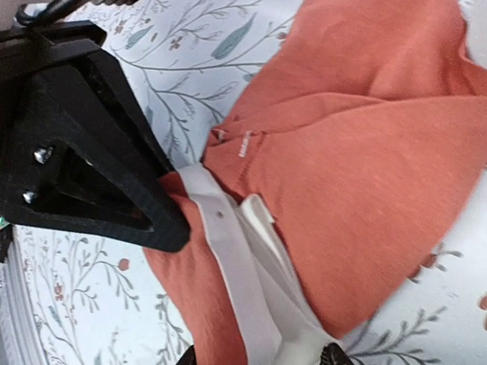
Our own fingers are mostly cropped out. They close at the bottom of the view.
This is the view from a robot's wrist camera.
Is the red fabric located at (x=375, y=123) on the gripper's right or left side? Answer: Right.
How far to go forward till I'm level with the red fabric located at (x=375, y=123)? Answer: 0.6 inches.
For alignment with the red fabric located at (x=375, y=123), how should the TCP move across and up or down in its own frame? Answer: 1.2 inches to the right and 2.9 inches up.
